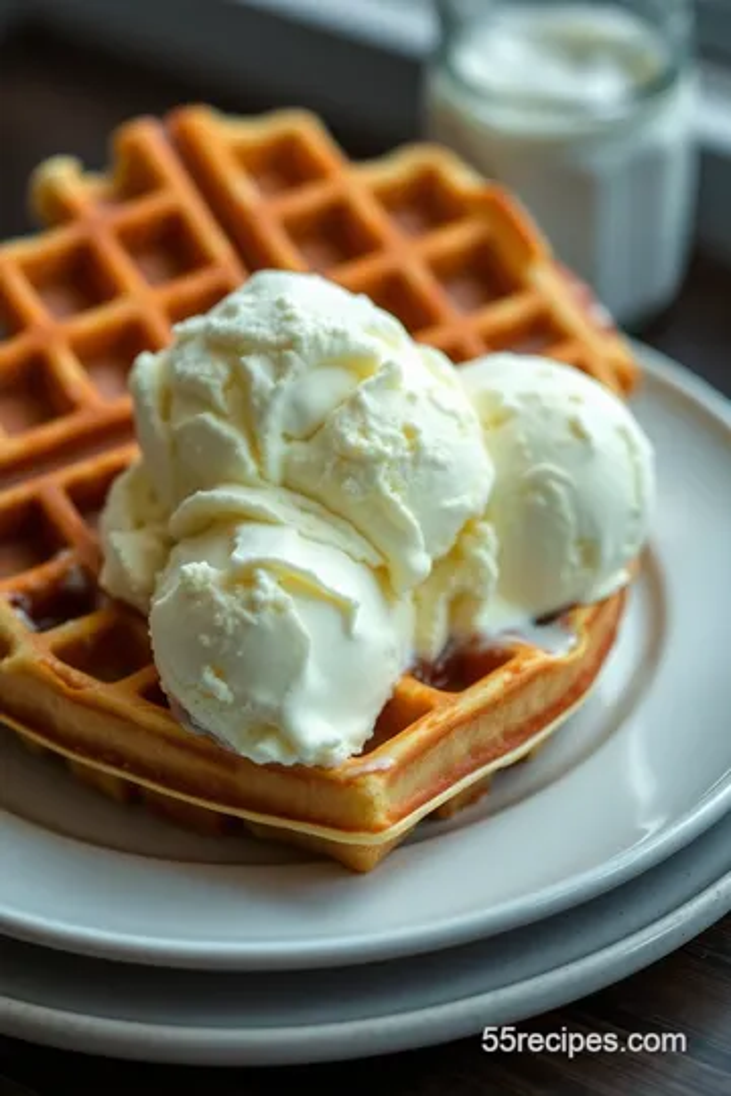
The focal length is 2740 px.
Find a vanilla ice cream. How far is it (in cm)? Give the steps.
Location: (293, 512)
Edge pixels: (260, 760), (321, 281)
Size in the image = sqrt((321 - 260)^2 + (760 - 281)^2) = 483 px
True size ≈ 8.4 cm
Distance = focal length * true size / size in the image = 2740 * 8.4 / 483 = 47.7 cm
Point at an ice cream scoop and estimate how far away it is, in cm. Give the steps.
Location: (315, 417)
Edge pixels: (141, 356), (490, 486)
Size in the image = sqrt((490 - 141)^2 + (486 - 356)^2) = 372 px
True size ≈ 6.5 cm
Distance = focal length * true size / size in the image = 2740 * 6.5 / 372 = 47.9 cm
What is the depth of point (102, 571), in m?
0.502
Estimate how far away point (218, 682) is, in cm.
45.9
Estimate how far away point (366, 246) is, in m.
0.580
